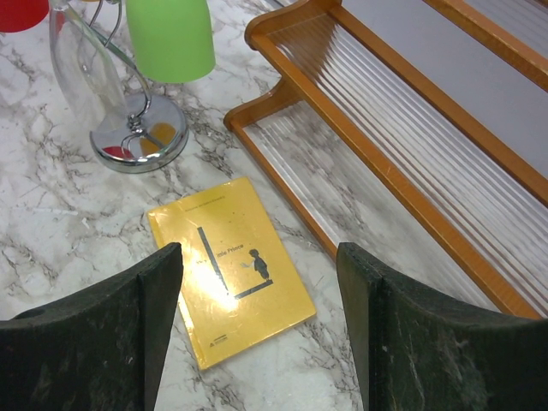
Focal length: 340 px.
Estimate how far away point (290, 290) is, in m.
0.418
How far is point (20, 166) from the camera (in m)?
0.492
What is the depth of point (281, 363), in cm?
39.0
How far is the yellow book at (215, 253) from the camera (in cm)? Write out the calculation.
Physical size ~ 21.4 cm
Opposite edges: (187, 196), (259, 341)
Size in pixels = sqrt((259 - 187)**2 + (341 - 196)**2) = 162 px
Distance from the camera = focal length * physical size / size in pixels = 340 * 21.4 / 162 = 44.9 cm
